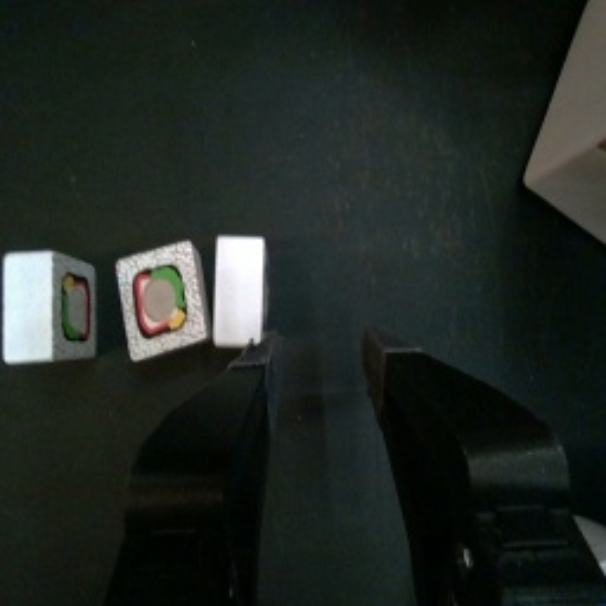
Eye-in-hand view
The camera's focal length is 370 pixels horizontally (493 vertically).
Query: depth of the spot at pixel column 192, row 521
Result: Around 7.0 cm.
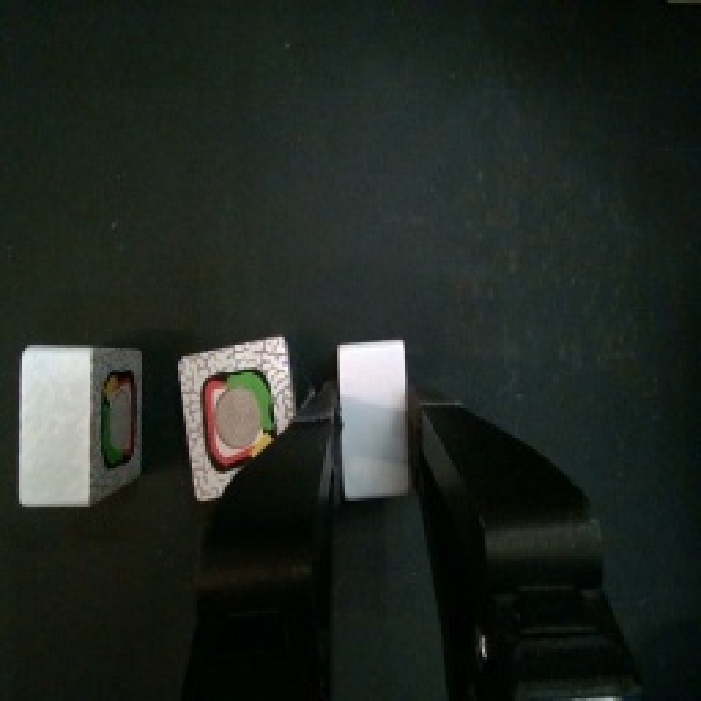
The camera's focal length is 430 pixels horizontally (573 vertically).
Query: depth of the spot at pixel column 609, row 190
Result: Around 18.3 cm.
